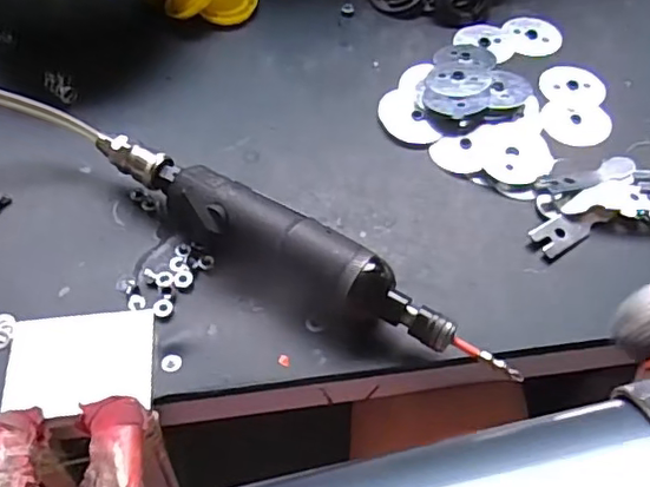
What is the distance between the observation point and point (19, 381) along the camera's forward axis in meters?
0.332

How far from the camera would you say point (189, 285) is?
0.379m

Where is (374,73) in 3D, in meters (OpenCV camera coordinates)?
(0.037, -0.126, 0.490)

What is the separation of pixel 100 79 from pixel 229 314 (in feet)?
0.714

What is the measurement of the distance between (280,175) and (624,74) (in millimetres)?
276

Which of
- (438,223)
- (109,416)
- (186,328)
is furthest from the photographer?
(438,223)

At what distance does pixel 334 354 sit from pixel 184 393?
83 mm

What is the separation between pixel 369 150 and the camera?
1.476 ft

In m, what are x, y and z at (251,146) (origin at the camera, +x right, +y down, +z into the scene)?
(-0.050, -0.066, 0.446)

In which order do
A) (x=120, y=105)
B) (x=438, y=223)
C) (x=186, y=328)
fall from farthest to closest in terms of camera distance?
(x=120, y=105), (x=438, y=223), (x=186, y=328)

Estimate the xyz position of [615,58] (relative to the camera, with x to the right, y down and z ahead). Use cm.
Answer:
(22.3, -14.2, 51.0)

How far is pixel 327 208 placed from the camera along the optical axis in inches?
16.55

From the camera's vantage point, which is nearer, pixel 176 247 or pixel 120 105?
pixel 176 247

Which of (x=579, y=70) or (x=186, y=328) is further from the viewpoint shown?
(x=579, y=70)

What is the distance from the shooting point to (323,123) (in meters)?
0.463

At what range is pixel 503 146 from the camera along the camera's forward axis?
1.445 ft

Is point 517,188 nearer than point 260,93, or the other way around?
point 517,188

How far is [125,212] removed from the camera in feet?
1.354

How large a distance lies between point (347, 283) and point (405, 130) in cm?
15.8

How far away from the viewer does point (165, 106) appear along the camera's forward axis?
18.40 inches

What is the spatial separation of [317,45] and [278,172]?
132mm

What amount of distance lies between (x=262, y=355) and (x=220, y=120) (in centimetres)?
18.4

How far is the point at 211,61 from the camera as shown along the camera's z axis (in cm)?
49.8
